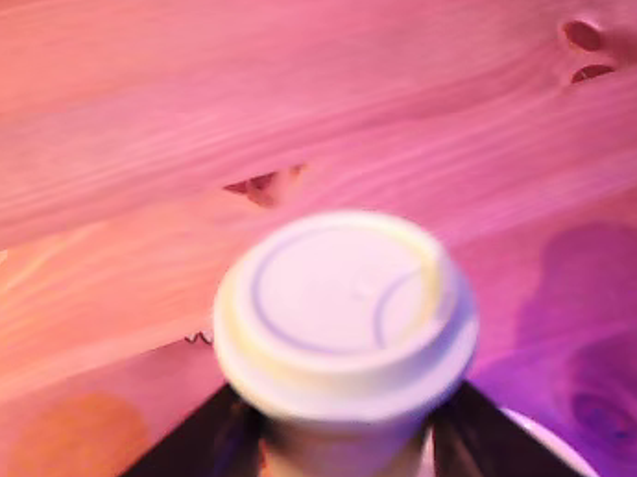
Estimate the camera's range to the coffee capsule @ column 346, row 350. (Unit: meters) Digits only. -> 0.097
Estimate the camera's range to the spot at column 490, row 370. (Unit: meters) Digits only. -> 0.271
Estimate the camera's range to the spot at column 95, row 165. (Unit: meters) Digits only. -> 0.281
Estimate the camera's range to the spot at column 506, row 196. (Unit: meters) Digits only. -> 0.297
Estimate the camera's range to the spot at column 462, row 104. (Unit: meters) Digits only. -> 0.309
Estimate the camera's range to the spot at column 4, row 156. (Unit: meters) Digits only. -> 0.278
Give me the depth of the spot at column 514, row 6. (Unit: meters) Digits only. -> 0.329
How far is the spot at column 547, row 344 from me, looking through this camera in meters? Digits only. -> 0.278
